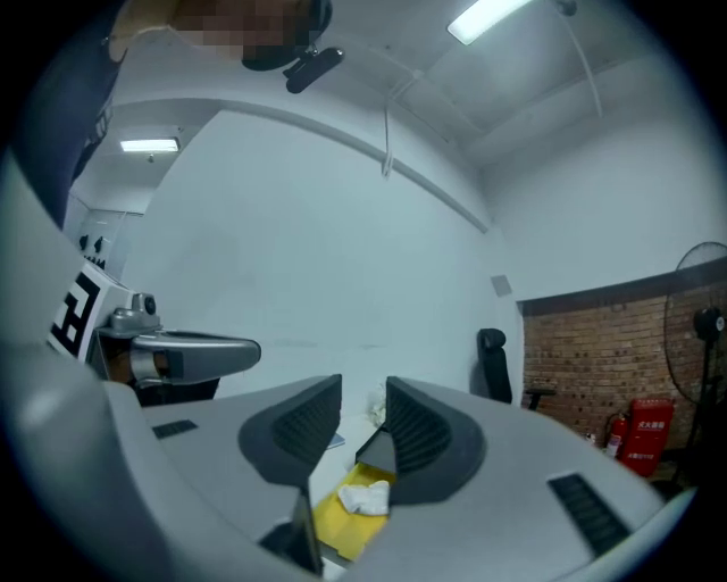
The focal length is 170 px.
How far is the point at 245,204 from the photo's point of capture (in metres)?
0.55

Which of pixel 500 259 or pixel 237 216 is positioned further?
pixel 500 259

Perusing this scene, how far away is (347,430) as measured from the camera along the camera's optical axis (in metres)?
0.51

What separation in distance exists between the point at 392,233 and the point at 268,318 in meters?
0.70

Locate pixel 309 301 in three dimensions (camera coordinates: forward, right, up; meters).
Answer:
(0.623, -0.208, -0.041)

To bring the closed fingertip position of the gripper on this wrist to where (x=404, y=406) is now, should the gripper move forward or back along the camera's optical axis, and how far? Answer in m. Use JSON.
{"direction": "back", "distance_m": 0.021}

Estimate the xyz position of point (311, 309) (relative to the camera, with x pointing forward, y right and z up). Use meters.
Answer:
(0.622, -0.199, -0.071)

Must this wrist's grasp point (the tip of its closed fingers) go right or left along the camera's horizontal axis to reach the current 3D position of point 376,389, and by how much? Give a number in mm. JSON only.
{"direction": "right", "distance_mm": 57}

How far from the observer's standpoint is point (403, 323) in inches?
32.26

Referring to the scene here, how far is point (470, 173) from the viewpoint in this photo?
1.59m

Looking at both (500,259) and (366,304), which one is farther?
(500,259)

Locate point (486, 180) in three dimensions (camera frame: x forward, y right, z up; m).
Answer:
(1.680, 1.535, 1.398)

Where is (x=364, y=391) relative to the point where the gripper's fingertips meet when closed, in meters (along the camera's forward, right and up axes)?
(0.558, 0.002, -0.373)

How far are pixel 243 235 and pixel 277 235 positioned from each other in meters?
0.13

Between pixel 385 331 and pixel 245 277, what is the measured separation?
0.60m

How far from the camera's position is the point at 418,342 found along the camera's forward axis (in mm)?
848

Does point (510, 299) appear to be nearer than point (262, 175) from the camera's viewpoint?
No

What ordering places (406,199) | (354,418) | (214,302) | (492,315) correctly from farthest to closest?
(492,315), (406,199), (354,418), (214,302)

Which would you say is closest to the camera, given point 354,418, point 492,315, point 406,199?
point 354,418

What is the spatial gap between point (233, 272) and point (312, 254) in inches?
11.83

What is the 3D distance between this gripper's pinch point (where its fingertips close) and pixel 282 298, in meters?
0.55

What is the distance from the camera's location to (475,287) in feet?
4.05

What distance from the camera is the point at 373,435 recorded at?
0.38m

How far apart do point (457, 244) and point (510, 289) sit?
764 mm

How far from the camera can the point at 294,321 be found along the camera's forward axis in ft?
1.92

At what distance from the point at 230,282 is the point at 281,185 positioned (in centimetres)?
45.0

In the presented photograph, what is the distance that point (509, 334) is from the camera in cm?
132.4
